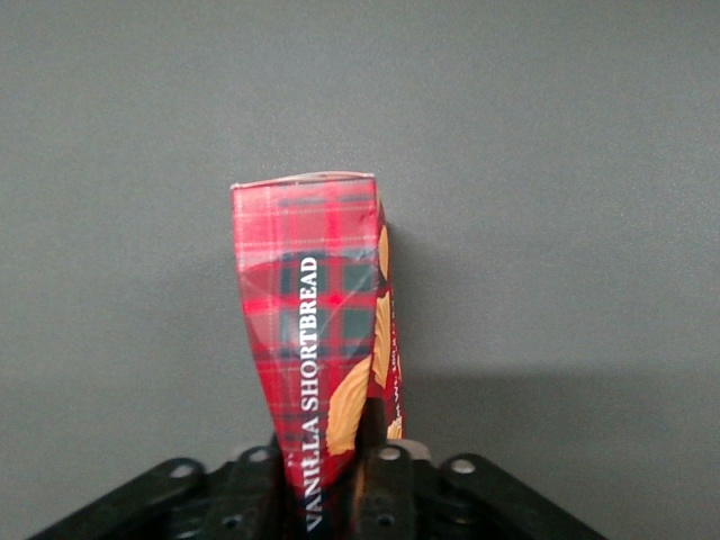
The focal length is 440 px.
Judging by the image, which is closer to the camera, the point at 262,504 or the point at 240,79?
the point at 262,504

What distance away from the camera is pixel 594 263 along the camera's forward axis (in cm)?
21.1

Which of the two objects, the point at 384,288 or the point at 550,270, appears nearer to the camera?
the point at 384,288

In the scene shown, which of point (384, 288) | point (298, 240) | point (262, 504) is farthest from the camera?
point (384, 288)

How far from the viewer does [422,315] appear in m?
0.215

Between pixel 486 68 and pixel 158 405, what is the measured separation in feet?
0.783

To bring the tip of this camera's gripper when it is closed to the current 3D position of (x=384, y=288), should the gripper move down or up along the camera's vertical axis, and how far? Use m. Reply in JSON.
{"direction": "up", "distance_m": 0.047}

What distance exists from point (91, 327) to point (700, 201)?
1.019 ft

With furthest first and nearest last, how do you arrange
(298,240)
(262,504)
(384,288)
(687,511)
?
(687,511)
(384,288)
(298,240)
(262,504)

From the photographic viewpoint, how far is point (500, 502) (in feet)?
0.308

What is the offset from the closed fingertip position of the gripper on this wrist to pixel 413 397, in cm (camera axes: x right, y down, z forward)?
(3.7, 0.7, 5.0)

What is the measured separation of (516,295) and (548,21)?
13.8 cm

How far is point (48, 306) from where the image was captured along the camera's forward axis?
22.7 centimetres

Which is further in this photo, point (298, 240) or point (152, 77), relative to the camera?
point (152, 77)

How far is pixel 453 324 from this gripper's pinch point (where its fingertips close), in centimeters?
8.1

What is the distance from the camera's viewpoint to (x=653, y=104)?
8.37 inches

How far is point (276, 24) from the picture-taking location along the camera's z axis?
226mm

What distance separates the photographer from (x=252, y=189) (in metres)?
0.113

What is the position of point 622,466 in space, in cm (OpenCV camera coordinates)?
(12.4, 9.1, 20.7)

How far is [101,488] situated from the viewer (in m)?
0.222

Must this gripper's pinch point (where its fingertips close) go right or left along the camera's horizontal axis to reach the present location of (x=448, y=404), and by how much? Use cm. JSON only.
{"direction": "right", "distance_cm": 5.4}

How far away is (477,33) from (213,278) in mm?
183

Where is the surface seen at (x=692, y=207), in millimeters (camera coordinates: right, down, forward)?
(159, -33, 210)

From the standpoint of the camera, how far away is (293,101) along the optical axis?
8.79 inches

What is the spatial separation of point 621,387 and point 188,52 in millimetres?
276

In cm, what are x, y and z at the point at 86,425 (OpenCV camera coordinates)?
(-14.3, 7.7, 22.3)

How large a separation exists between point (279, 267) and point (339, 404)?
0.126ft
